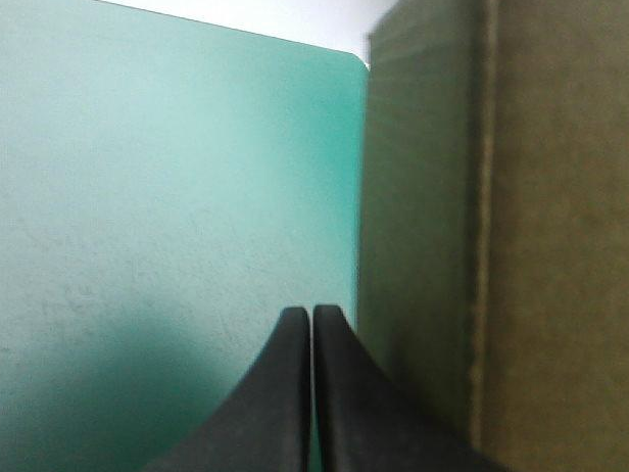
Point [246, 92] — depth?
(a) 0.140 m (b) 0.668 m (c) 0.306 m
b
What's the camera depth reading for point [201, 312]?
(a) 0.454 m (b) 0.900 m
a
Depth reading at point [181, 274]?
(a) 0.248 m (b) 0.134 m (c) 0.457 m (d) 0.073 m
c
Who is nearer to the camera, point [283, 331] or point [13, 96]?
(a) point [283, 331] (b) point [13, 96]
a
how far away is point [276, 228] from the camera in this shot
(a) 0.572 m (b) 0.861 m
a
